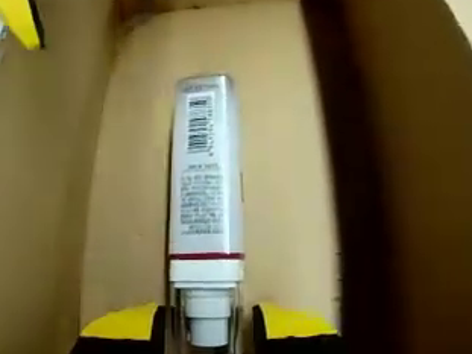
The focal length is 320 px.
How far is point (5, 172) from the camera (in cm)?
10.1
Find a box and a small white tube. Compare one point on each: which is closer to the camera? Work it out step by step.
Box: pixel (421, 149), depth ~ 9.5 cm
Small white tube: pixel (205, 172), depth ~ 13.0 cm
Depths: 9.5 < 13.0
Answer: box
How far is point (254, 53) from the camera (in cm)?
17.6
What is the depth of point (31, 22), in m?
0.067
